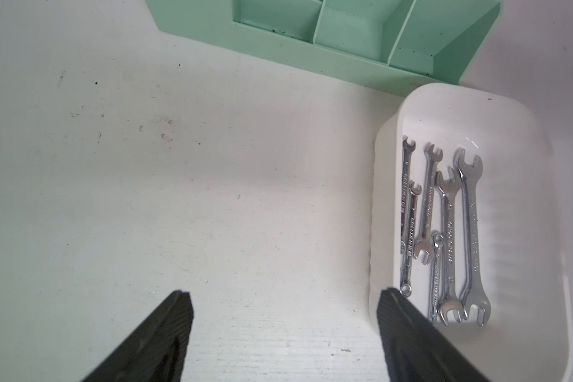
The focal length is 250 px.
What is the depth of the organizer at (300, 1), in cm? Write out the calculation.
Physical span ~ 33.4 cm
Opposite edges: (152, 14), (498, 14)
Span in the image = 498 - 152 = 346 px
Depth = focal length * physical span / span in the image = 250 * 33.4 / 346 = 24.1 cm
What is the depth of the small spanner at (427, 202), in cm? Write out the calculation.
Physical span ~ 12.3 cm
Opposite edges: (422, 262), (433, 144)
Span in the image = sqrt((433 - 422)**2 + (262 - 144)**2) = 119 px
Depth = focal length * physical span / span in the image = 250 * 12.3 / 119 = 25.8 cm
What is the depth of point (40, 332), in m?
0.207
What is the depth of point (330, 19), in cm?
27.9
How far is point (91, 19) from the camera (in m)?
0.260
